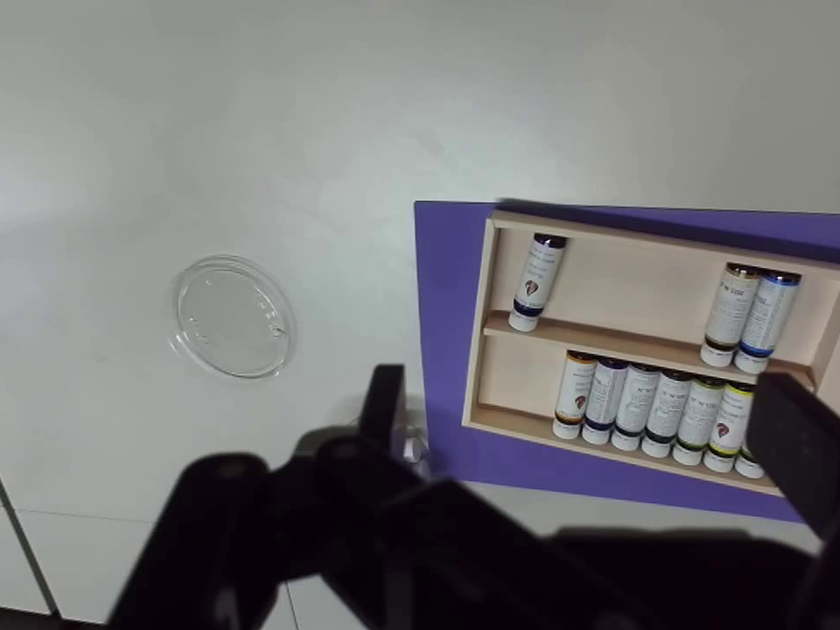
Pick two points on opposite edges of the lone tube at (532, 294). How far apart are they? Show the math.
Real span ≈ 7.8 cm
Opposite edges: (521, 330), (551, 235)
Span in pixels = √((551 - 521)² + (330 - 235)²) = 100 px
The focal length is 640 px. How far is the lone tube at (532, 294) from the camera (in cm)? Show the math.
Depth = focal length · real span / span in pixels = 640 · 7.8 / 100 = 49.9 cm
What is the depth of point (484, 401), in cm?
54.6
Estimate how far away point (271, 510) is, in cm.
10.9
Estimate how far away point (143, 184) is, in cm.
53.0
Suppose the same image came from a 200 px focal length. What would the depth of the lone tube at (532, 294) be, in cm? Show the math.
Depth = focal length · real span / span in pixels = 200 · 7.8 / 100 = 15.6 cm
